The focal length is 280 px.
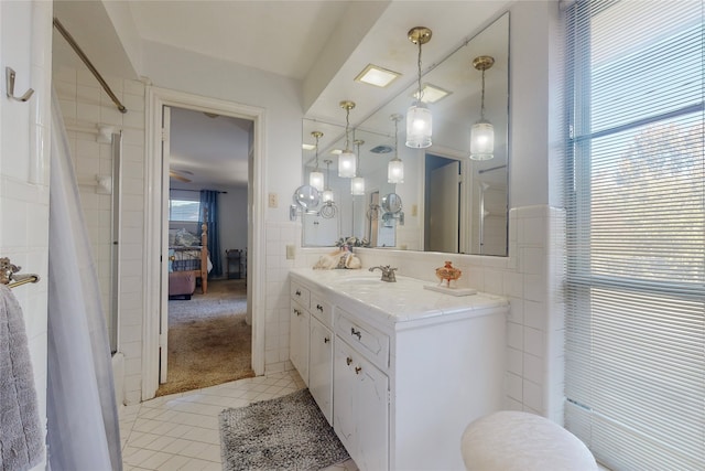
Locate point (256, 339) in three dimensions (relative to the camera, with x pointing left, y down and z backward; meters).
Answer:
(0.79, 0.85, -2.27)

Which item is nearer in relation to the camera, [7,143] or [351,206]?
[7,143]

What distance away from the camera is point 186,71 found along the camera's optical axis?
81.4 inches

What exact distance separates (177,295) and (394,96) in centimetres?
476

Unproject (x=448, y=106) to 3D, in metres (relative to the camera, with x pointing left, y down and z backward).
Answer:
(-0.57, -0.76, -1.64)

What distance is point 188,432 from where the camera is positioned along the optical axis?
160cm

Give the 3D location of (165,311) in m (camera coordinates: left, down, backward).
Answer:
(1.38, 0.56, -2.06)

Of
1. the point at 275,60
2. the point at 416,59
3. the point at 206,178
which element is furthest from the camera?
the point at 206,178

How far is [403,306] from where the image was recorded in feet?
3.58

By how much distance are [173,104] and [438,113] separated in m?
1.89

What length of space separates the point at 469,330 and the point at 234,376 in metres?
1.95

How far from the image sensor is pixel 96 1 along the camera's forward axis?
1293 millimetres

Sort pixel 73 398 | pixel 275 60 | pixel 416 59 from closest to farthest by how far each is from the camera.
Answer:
pixel 73 398 < pixel 416 59 < pixel 275 60

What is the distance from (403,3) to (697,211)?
4.35 feet

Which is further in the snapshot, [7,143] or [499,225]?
[499,225]

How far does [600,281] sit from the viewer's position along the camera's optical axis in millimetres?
1045

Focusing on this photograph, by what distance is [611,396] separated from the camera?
1.03 metres

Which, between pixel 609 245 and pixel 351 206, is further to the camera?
pixel 351 206

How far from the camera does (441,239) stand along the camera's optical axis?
169 cm

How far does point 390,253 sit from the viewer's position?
2096mm

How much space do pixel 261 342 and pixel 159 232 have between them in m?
1.14

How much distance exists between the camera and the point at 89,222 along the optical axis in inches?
70.6

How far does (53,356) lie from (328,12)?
207 centimetres
